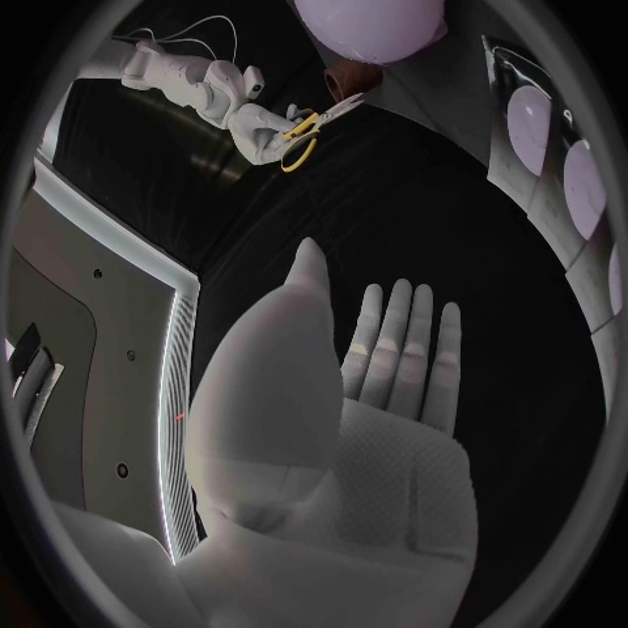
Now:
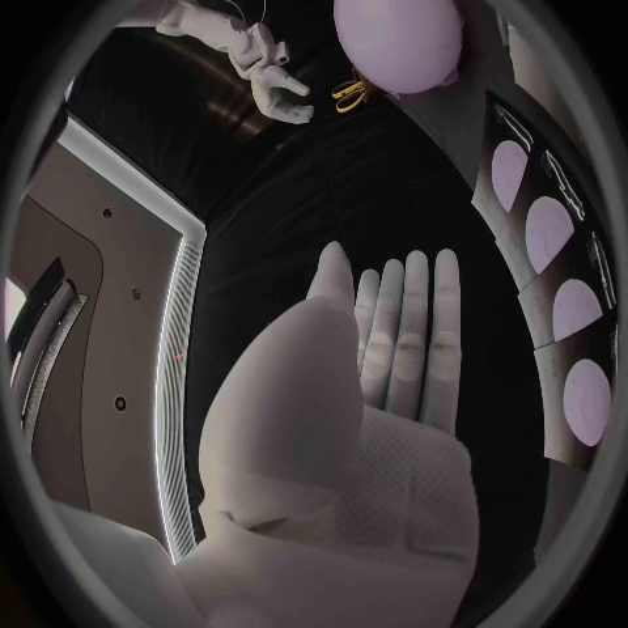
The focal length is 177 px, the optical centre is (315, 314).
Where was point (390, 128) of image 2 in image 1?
[371, 142]
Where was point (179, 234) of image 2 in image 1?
[172, 290]
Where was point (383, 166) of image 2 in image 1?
[371, 181]
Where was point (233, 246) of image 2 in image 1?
[226, 295]
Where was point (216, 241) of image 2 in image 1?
[210, 292]
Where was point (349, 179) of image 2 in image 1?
[338, 202]
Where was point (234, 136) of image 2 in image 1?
[217, 184]
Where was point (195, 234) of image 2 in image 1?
[188, 288]
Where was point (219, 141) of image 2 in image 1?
[202, 190]
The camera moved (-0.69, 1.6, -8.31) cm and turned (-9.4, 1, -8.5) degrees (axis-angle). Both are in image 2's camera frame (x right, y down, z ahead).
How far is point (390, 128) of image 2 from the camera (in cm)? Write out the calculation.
In image 1: (371, 142)
Lens distortion: too large to triangulate
Depth ≈ 70.2 cm
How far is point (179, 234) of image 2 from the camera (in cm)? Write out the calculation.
In image 1: (172, 290)
Lens distortion: too large to triangulate
Depth ≈ 128.9 cm
